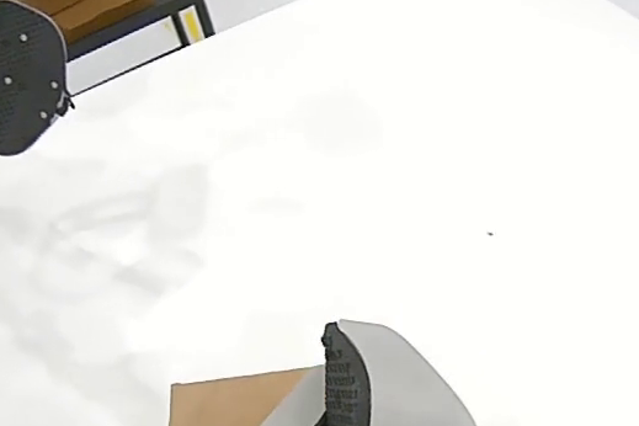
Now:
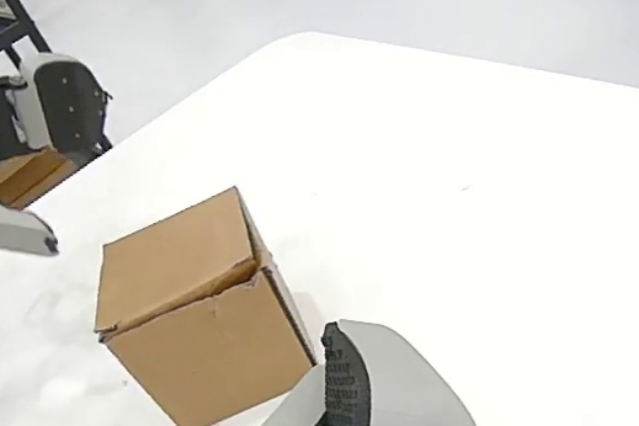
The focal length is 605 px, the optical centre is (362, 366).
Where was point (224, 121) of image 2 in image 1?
[370, 49]
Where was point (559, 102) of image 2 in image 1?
out of view
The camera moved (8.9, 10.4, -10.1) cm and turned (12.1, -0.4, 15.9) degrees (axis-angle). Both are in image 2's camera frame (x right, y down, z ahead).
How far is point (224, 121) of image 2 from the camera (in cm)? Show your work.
Match in image 1: (370, 49)
Lens distortion: too large to triangulate
Depth by eye ≈ 56.3 cm
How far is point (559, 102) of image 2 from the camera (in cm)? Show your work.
Match in image 1: out of view, so can't triangulate
Depth by eye ≈ 41.6 cm
